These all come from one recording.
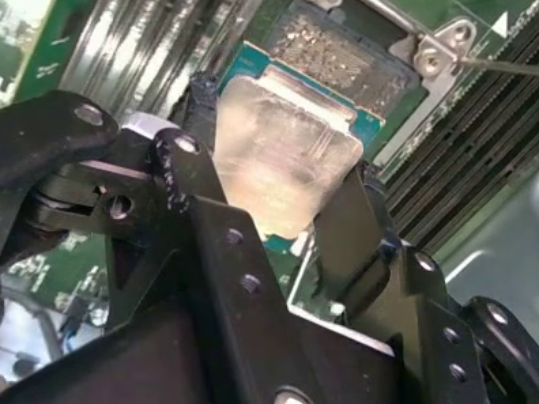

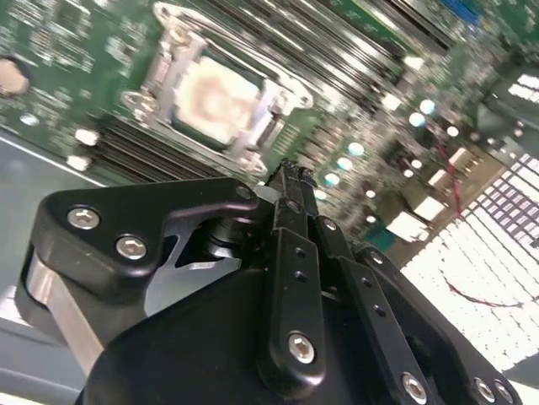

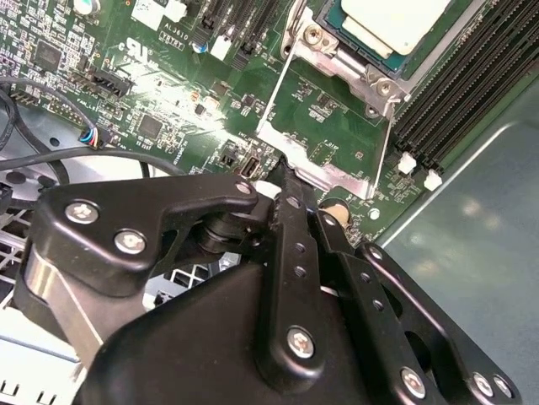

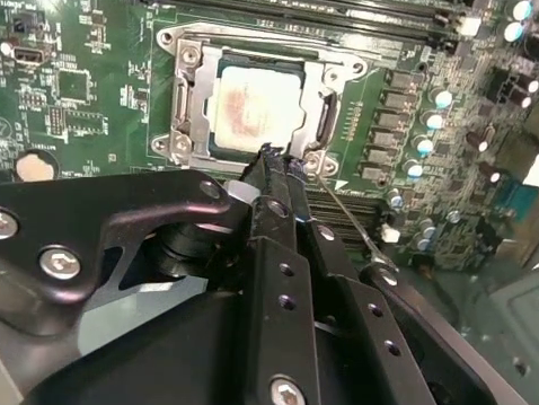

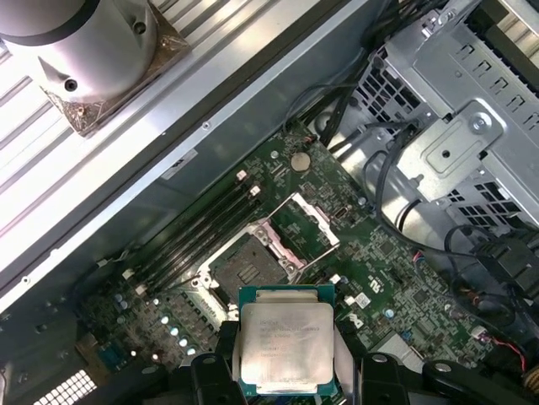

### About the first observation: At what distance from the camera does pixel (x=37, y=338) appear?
26.8 cm

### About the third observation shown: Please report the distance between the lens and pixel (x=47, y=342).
16.1 cm

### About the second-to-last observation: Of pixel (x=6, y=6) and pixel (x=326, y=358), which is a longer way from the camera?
pixel (x=6, y=6)

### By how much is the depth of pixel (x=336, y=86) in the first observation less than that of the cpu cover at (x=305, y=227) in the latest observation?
15.8 cm

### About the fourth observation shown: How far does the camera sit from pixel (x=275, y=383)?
6.4 cm

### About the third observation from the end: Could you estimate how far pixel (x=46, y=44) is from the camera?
16.4 cm

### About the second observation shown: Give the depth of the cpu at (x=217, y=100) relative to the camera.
20.1 cm

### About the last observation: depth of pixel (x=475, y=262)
32.8 cm

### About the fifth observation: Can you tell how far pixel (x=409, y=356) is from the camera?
32.0 cm

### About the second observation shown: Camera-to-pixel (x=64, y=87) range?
20.5 cm

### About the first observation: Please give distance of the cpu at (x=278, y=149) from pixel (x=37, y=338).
18.9 cm

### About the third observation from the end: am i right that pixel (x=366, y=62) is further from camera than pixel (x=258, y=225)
yes

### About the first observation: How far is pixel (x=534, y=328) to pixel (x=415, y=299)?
10.4 cm

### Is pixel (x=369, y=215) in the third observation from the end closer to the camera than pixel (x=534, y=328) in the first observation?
no

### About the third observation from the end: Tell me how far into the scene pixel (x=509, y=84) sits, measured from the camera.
17.3 cm

